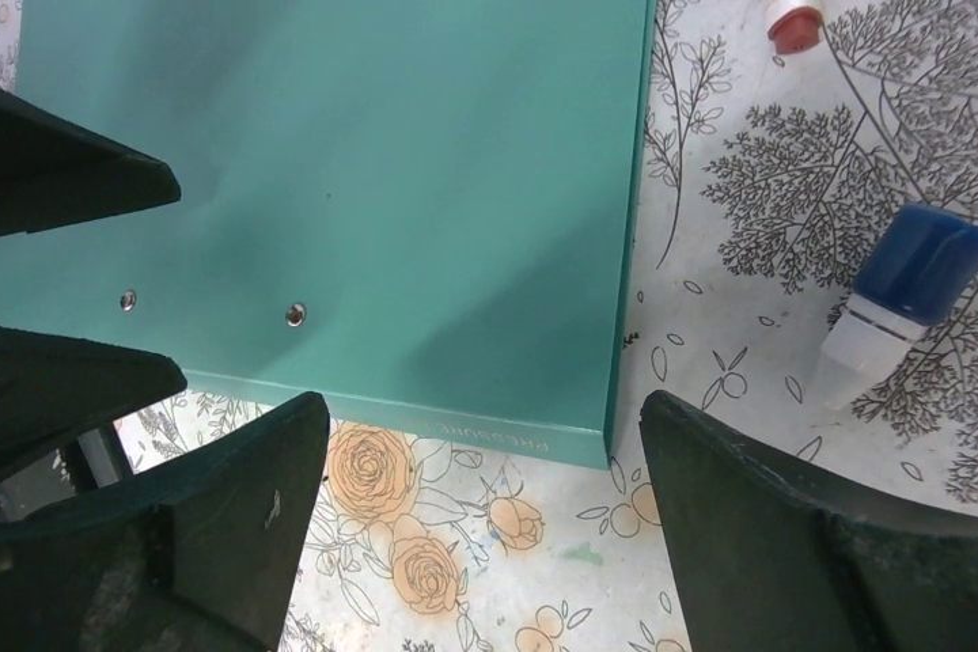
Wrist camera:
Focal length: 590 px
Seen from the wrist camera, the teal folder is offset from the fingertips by 3.0 centimeters to the left.
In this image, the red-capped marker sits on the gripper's right.
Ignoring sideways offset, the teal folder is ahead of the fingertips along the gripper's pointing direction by 9.4 centimeters.
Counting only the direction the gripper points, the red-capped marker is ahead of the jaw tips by 7.5 centimeters.
